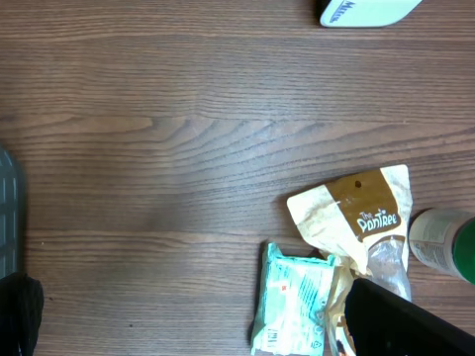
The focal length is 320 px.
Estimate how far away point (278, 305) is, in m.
0.330
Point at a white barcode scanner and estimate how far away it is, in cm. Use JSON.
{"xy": [334, 15], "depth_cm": 31.9}
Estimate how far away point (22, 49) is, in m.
0.338
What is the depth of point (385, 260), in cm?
32.2
